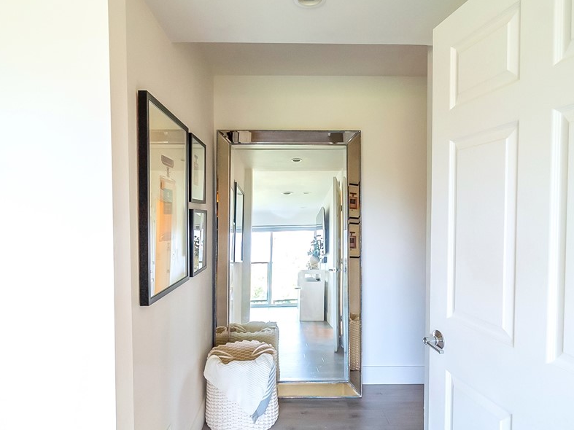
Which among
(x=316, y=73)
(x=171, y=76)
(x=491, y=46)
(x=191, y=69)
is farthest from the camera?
(x=316, y=73)

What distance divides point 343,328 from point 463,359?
5.27 feet

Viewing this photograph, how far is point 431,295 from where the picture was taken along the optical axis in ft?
4.14

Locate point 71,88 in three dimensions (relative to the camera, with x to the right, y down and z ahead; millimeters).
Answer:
(-604, -355, 969)

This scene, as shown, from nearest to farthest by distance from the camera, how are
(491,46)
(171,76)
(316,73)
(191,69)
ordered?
(491,46) → (171,76) → (191,69) → (316,73)

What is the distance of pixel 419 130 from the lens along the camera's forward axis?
2678 millimetres

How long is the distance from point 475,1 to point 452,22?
11 cm

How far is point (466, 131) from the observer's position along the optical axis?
1.07 meters

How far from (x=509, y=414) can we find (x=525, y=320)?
0.93 feet

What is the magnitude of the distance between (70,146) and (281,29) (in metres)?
1.07

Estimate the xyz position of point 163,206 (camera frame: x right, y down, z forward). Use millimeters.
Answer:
(-522, -34, 1436)

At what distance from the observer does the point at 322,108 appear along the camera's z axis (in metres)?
2.67

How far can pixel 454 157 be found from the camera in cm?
114

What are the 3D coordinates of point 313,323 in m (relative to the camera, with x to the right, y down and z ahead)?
(0.22, 0.90, 2.71)

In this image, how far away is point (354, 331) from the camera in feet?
8.53

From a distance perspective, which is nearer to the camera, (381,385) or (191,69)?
(191,69)

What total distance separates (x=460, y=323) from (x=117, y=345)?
42.4 inches

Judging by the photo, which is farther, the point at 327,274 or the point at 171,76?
the point at 327,274

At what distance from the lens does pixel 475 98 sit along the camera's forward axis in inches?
41.0

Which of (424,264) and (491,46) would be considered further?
(424,264)

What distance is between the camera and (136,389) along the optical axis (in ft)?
3.97

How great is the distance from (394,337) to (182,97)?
2.33 m

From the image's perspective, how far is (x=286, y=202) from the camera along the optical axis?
104 inches
